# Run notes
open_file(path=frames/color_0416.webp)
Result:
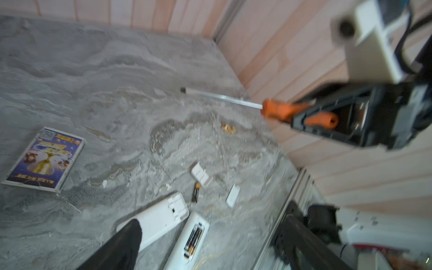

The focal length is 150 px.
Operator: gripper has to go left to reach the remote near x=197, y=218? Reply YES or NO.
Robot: YES
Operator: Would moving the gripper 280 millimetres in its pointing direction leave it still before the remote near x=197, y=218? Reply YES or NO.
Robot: NO
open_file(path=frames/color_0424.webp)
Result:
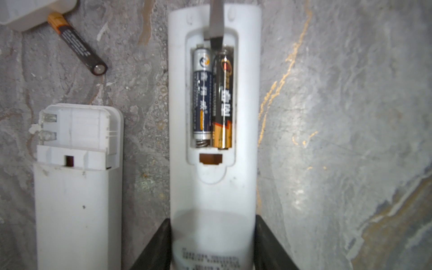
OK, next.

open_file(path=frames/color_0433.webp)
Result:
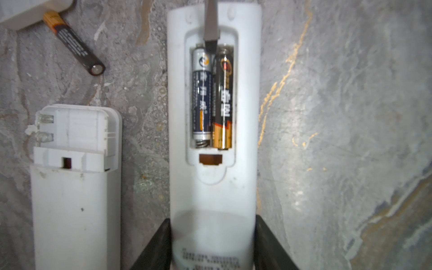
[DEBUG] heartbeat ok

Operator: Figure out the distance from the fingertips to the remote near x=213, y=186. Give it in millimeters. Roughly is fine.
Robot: 32
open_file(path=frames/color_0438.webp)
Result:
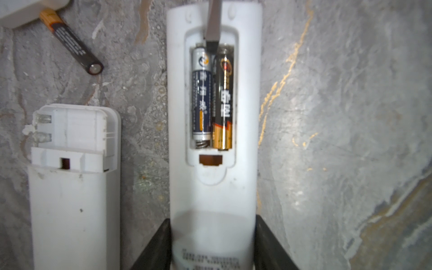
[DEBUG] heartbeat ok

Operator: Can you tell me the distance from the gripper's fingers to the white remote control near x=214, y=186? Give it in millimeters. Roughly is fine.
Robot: 33
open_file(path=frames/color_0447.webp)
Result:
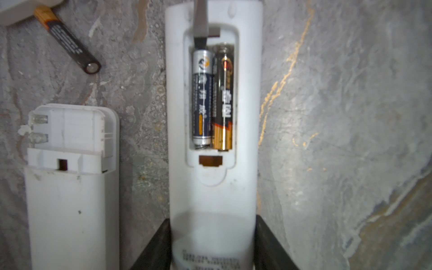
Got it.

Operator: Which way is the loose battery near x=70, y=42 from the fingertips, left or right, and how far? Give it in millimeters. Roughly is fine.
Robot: left 81
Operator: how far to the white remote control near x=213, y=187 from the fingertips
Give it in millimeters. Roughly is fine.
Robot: 33
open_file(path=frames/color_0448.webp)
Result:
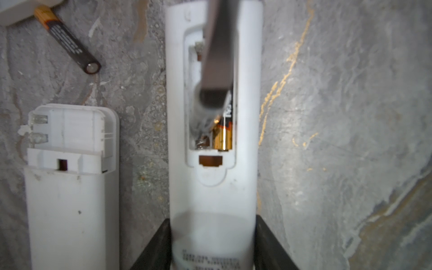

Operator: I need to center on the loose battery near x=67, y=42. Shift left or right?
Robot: left
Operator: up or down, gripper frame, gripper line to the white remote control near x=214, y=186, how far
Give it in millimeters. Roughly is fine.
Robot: up 33
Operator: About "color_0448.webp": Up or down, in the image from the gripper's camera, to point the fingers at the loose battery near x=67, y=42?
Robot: up
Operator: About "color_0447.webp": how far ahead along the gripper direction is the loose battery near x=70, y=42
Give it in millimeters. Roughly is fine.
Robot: 43
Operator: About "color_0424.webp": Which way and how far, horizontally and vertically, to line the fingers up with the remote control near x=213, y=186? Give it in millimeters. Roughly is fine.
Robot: right 2, then up 33
